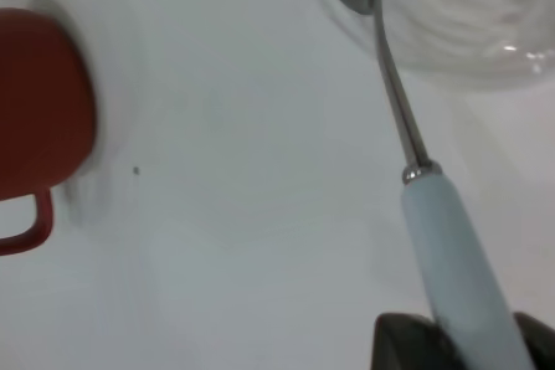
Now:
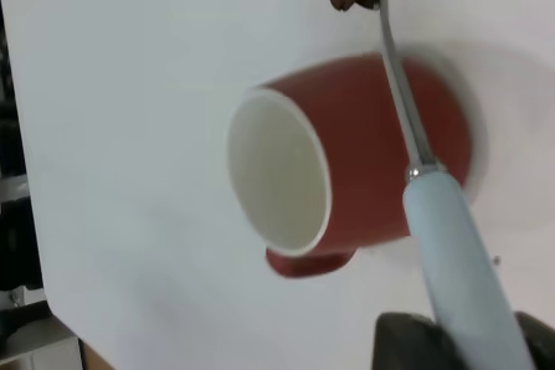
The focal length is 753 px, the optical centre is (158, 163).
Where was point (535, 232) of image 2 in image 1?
[142, 122]
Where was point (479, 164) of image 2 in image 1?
[96, 83]
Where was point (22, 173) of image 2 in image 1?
out of view
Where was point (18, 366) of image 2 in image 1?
out of view
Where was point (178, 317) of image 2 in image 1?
out of view
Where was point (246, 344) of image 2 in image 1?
out of view
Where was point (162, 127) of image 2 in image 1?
out of view
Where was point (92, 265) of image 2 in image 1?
out of view
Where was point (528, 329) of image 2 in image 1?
on the gripper
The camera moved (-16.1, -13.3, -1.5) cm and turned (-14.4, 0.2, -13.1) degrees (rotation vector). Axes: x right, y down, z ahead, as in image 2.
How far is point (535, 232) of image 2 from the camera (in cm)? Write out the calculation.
Match in image 1: (142, 122)
Lens distortion: small
With the camera's turn undone = (142, 122) rotated by (14.4, -0.2, 13.1) degrees = (171, -76)
Shift in x = 171 − 535 = -364 px
Pixels from centre = 171 − 158 = 13 px
Depth = (focal length × move right − pixels from centre × move ahead) ÷ shift = (753 × (-16.1) − 13 × (-1.5)) ÷ (-364) = (-12123.3 − (-19.5)) ÷ (-364) = -12103.8 ÷ (-364) = 33.3 cm
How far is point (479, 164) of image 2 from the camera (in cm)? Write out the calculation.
Match in image 1: (96, 83)
Lens distortion: small
With the camera's turn undone = (96, 83) rotated by (14.4, -0.2, 13.1) degrees = (133, -130)
Shift in x = 133 − 479 = -346 px
Pixels from centre = 133 − 158 = -25 px
Depth = (focal length × move right − pixels from centre × move ahead) ÷ shift = (753 × (-16.1) − (-25) × (-1.5)) ÷ (-346) = (-12123.3 − 37.5) ÷ (-346) = -12160.8 ÷ (-346) = 35.1 cm
